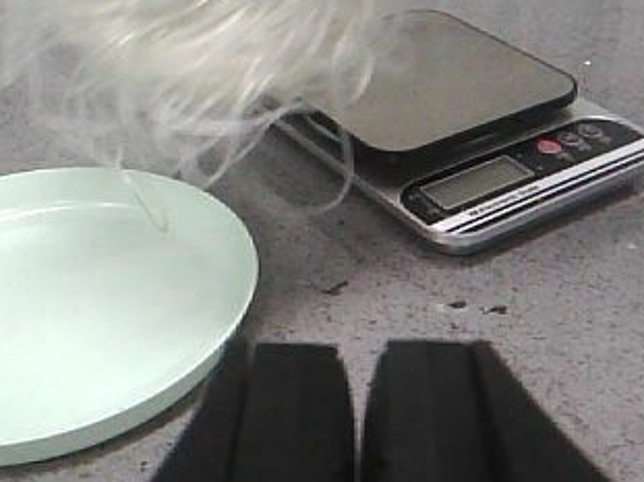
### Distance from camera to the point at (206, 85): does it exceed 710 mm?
no

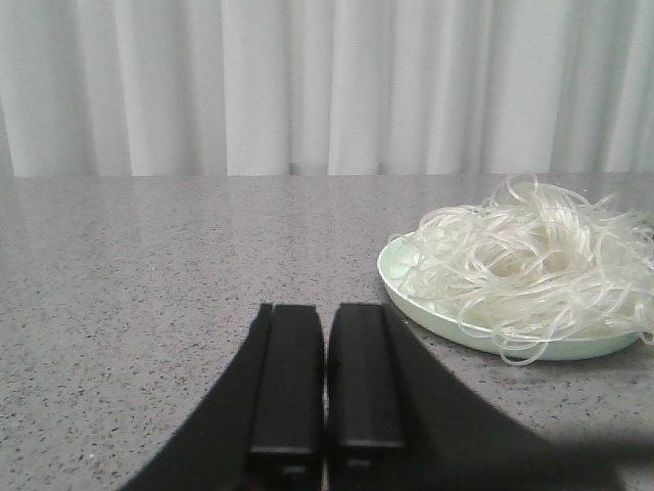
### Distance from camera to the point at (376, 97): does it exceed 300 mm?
yes

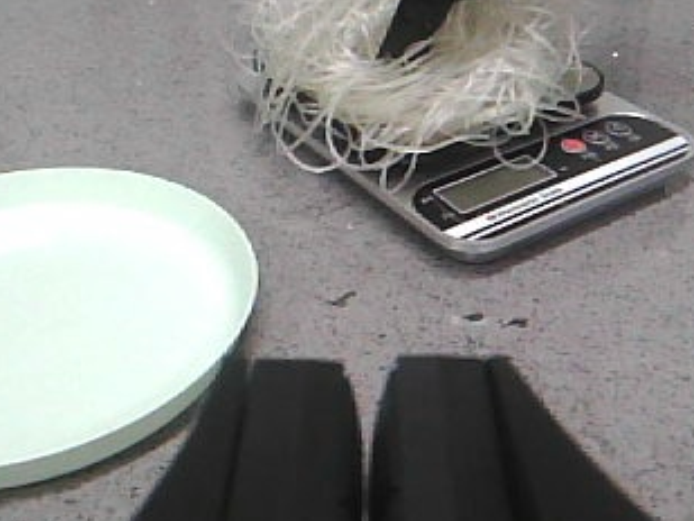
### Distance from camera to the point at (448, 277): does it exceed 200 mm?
yes

